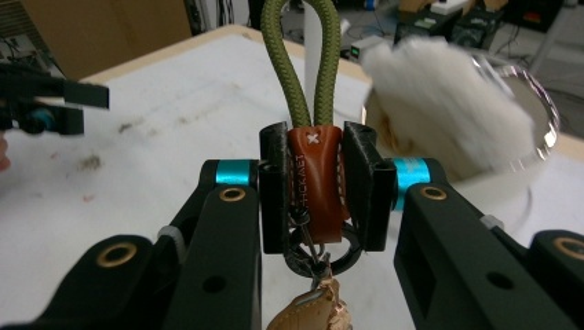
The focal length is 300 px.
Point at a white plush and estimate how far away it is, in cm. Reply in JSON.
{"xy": [449, 120], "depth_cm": 17.9}
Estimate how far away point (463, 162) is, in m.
0.19
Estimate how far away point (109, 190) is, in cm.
29.9
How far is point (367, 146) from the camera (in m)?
0.09
